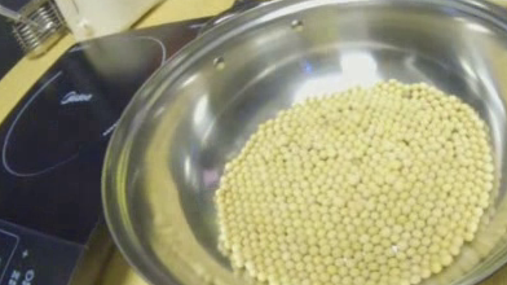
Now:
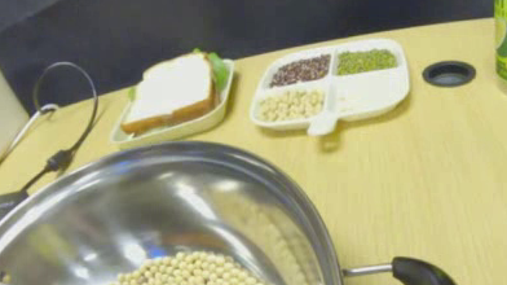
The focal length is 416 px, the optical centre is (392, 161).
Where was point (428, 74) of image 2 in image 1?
out of view
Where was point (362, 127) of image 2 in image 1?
out of view
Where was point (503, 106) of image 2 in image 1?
out of view
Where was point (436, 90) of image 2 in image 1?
out of view
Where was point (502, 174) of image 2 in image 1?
out of view
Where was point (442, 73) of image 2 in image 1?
out of view
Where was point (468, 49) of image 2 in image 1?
out of view
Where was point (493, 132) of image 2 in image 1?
out of view
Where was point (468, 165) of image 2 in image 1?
out of view
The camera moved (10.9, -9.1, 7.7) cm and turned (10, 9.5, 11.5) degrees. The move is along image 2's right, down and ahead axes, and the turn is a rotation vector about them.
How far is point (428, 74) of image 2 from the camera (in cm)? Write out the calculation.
Match in image 1: out of view, so can't triangulate
Depth by eye ≈ 43.1 cm
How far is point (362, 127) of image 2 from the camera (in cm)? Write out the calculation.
Match in image 1: out of view, so can't triangulate
Depth by eye ≈ 37.6 cm
